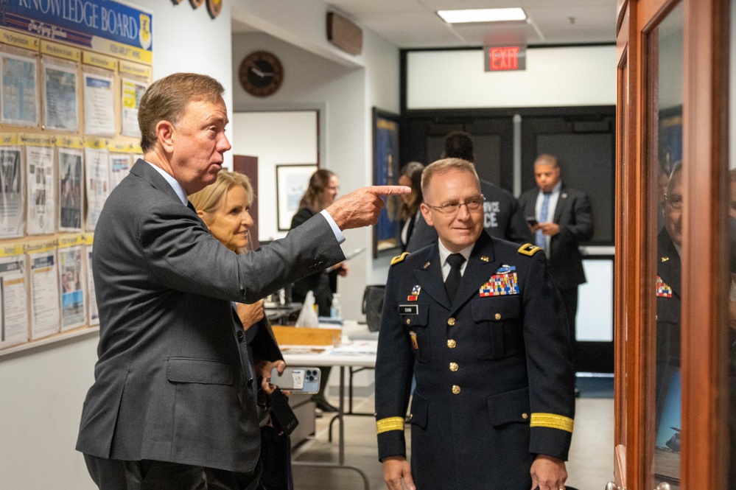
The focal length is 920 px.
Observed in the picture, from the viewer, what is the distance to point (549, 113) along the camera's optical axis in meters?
8.68

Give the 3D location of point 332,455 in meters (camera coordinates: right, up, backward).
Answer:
(-0.22, -1.29, -5.64)

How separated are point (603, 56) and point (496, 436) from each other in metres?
6.99

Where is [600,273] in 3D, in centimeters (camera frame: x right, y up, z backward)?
(210, -26, -826)

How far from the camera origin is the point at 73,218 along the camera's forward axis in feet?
11.5

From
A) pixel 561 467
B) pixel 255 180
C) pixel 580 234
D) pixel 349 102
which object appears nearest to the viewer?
pixel 561 467

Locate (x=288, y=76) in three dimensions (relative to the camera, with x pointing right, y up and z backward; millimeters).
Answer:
(-694, 1472, -8000)

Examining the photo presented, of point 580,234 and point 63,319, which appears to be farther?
point 580,234

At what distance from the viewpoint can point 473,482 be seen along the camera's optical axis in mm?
2258

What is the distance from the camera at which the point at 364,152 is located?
784cm

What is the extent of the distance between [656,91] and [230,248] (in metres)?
1.69

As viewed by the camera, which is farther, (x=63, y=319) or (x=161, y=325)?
(x=63, y=319)

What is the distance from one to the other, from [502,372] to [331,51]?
16.5ft

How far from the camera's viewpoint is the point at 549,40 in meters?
8.57

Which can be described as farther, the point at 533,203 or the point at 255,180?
the point at 533,203

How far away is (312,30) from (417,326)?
4.49 meters

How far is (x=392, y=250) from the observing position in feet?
28.9

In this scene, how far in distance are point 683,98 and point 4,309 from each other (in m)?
2.60

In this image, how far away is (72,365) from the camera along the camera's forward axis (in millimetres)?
3604

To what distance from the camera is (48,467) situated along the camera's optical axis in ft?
11.2

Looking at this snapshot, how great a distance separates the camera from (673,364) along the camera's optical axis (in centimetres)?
112

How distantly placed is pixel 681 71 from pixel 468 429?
137 cm

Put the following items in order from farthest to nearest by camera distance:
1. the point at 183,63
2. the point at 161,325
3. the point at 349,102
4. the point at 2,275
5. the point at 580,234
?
the point at 349,102 → the point at 580,234 → the point at 183,63 → the point at 2,275 → the point at 161,325
